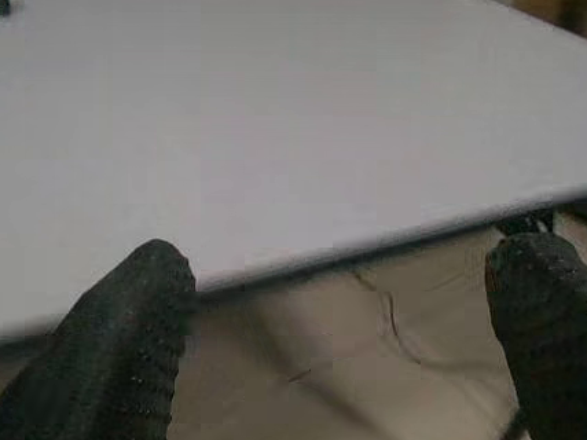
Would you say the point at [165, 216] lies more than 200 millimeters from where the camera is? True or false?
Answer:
True
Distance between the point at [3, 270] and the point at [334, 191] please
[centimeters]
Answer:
Approximately 15.3 centimeters
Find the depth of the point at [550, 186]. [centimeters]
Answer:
Approximately 32.7 centimeters
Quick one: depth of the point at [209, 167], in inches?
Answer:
Approximately 11.1 inches
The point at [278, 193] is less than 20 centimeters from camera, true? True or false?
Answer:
False
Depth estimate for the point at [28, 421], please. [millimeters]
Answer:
Approximately 60 millimeters
